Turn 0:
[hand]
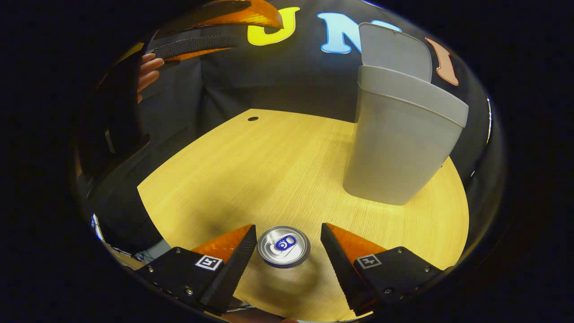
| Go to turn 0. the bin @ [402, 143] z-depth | 17 centimeters |
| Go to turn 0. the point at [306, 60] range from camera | 42 centimeters |
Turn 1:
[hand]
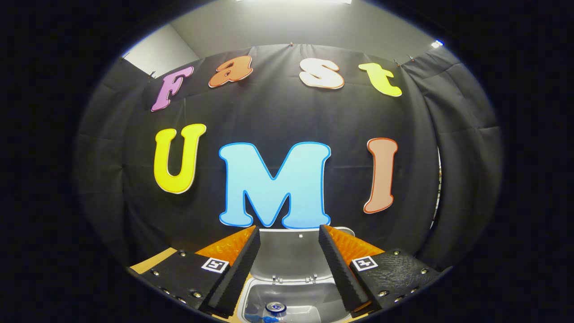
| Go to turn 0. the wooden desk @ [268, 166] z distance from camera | 40 centimeters |
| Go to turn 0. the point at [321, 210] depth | 29 centimeters |
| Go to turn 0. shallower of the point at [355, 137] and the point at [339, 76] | the point at [355, 137] |
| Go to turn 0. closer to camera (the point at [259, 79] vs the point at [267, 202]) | the point at [267, 202] |
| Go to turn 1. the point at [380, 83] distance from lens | 44 centimeters |
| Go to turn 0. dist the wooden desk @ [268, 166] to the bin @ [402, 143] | 33 centimeters |
